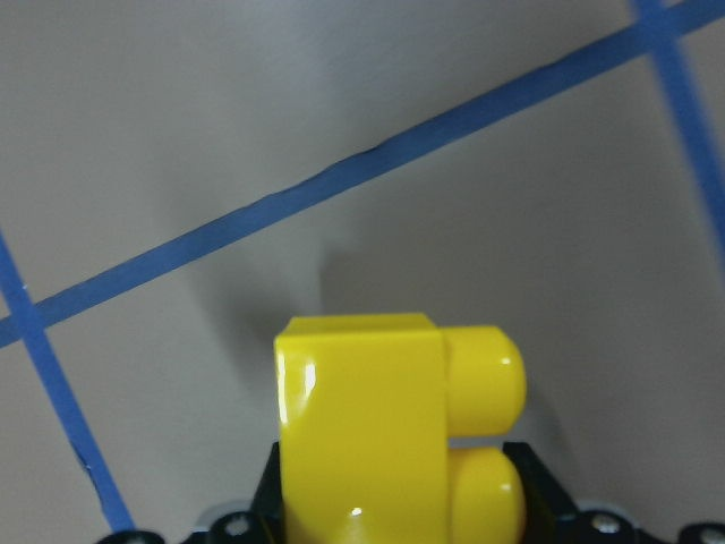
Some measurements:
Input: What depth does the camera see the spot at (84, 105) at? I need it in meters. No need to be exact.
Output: Approx. 0.19 m
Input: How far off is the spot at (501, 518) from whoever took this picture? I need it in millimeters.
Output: Approx. 124 mm
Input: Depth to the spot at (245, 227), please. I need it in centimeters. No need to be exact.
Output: Approx. 19 cm
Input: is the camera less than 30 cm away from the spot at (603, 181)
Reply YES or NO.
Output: YES
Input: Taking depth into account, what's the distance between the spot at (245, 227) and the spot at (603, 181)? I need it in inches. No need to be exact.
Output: Approx. 5 in
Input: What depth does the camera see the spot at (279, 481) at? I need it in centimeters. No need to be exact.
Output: Approx. 13 cm
